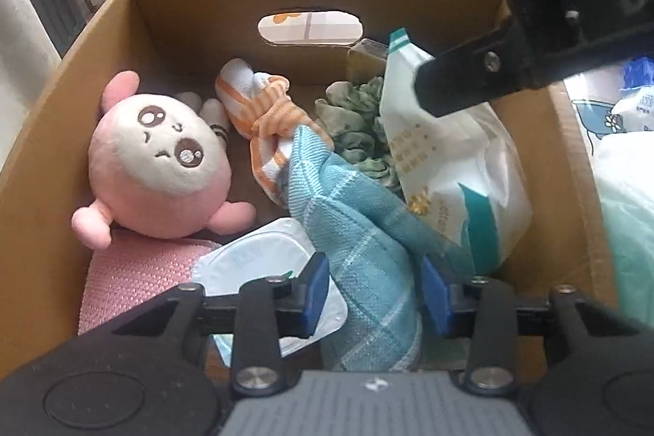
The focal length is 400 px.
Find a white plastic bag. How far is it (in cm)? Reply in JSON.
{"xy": [455, 162], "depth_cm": 17.3}
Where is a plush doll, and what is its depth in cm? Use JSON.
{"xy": [159, 167], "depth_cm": 20.0}
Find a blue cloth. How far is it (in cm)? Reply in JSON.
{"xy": [372, 242], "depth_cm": 18.4}
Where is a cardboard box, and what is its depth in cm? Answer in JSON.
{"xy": [174, 27], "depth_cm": 27.9}
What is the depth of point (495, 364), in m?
0.06
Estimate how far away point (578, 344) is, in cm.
6.7
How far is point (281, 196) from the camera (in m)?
0.24
